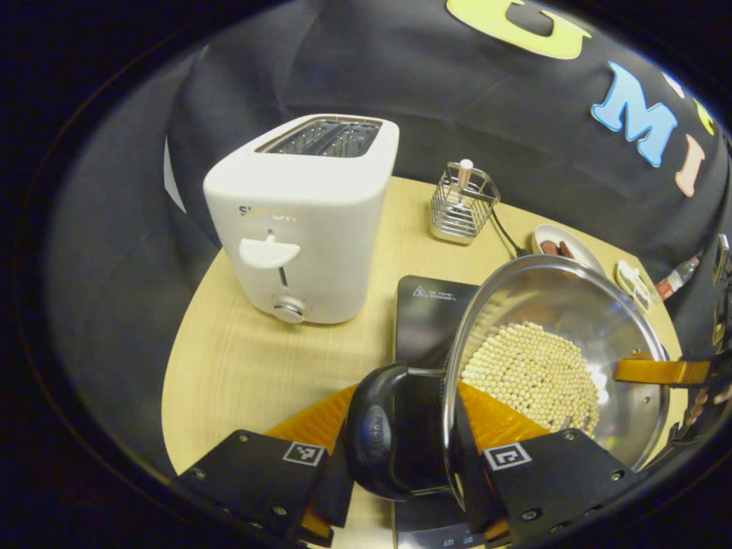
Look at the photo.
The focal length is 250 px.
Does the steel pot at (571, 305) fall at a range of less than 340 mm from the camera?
yep
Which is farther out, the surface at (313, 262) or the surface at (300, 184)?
the surface at (313, 262)
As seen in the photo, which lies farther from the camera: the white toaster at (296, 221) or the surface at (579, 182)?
the surface at (579, 182)
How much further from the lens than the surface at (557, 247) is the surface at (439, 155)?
87 mm
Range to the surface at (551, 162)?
394 mm
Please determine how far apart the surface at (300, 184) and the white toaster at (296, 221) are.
25 mm
